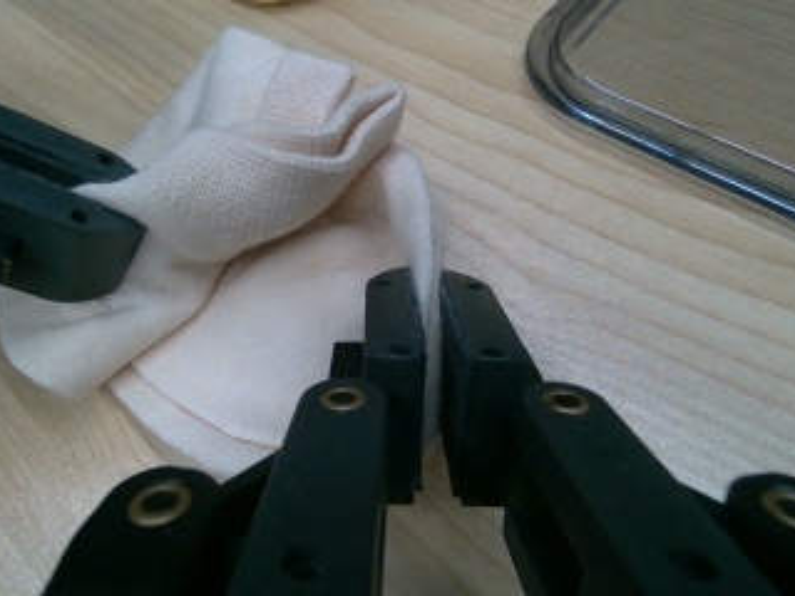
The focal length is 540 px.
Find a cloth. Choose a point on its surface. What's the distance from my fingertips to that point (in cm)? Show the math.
Where the fingertips would meet: at (422, 329), depth ≈ 11.2 cm
Cloth: at (277, 192), depth ≈ 8.8 cm
Ahead = object depth − fingertip depth = 8.8 − 11.2 = -2.4 cm
Right of the fingertips ≈ -2.6 cm
Down from the fingertips ≈ -2.4 cm
Distance = √(ahead² + right² + down²) = √((-2.4)² + (-2.6)² + (-2.4)²) = 4.3 cm
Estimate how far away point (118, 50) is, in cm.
17.6
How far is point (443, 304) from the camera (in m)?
0.091
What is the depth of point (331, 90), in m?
0.105
